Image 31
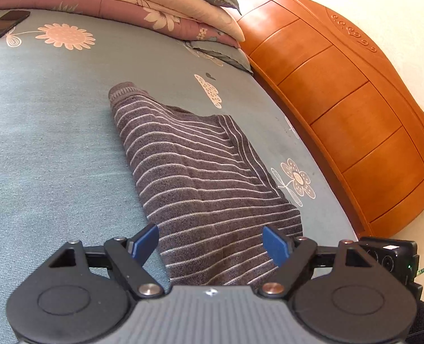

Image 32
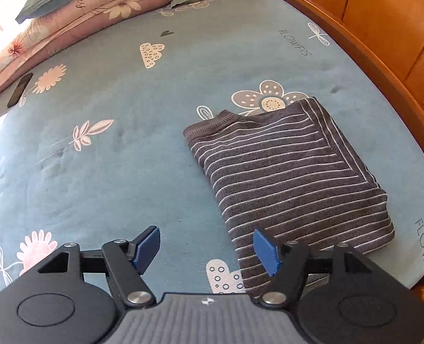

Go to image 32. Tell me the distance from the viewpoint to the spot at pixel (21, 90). 593 millimetres
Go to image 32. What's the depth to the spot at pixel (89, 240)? 354 millimetres
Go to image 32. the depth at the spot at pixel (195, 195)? 373 millimetres
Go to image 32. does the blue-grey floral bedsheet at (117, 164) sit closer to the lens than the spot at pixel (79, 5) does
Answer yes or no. yes
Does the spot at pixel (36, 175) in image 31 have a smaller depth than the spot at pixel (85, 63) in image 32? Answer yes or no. yes
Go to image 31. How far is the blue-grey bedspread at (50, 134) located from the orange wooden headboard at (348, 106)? 997 millimetres
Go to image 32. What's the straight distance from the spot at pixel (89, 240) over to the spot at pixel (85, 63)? 553 millimetres
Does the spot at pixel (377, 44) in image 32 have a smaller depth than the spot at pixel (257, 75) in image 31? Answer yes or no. yes
